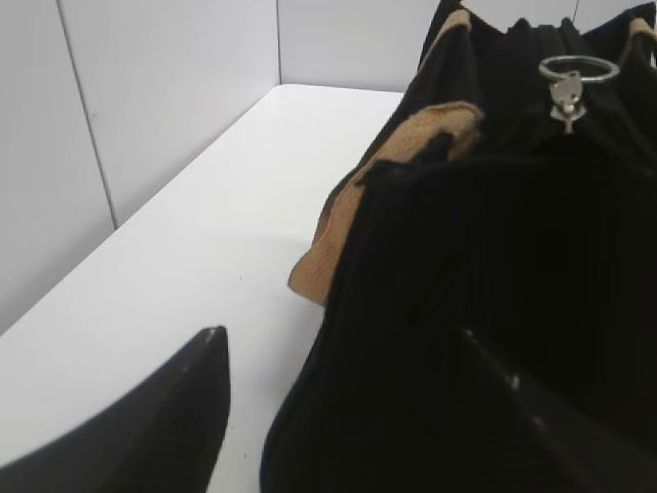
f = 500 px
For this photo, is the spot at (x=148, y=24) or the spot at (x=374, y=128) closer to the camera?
The spot at (x=148, y=24)
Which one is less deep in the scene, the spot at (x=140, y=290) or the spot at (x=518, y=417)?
The spot at (x=518, y=417)
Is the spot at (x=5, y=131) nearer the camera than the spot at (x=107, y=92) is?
Yes
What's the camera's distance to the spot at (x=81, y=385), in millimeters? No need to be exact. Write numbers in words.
Two hundred eighty-nine millimetres
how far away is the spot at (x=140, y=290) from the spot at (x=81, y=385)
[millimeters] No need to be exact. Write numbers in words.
Eighty-six millimetres
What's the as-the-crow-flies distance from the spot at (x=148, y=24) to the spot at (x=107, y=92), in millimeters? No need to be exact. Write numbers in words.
Seventy-seven millimetres
